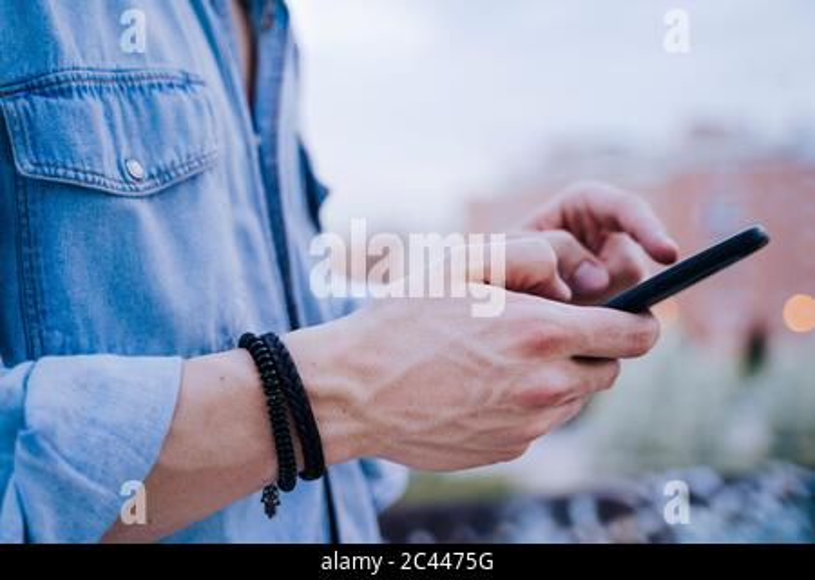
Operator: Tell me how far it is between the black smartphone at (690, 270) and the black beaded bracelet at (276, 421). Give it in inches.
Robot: Roughly 7.5 in.
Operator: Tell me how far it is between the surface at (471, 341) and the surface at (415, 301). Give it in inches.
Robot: Roughly 1.2 in.
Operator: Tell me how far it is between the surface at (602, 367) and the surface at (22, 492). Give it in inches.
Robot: Roughly 9.9 in.
